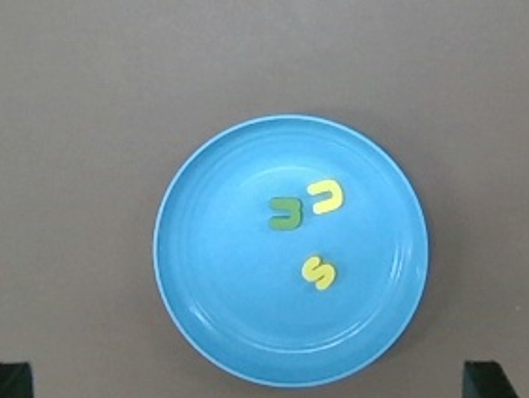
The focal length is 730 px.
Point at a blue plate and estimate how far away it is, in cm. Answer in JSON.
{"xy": [293, 235], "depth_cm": 54.0}
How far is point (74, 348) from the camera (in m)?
0.556
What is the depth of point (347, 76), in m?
0.541
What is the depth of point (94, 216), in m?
0.553
